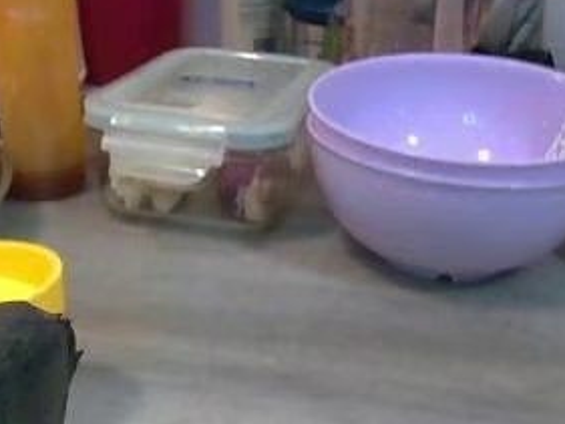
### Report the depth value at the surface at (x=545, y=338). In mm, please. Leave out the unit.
339

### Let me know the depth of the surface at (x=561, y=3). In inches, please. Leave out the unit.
21.0

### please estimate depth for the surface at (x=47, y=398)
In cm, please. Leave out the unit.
8.9

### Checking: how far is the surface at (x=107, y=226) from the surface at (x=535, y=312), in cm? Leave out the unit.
21.5

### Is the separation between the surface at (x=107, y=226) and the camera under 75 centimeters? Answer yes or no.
Yes.

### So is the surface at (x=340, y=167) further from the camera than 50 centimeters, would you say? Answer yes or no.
No.

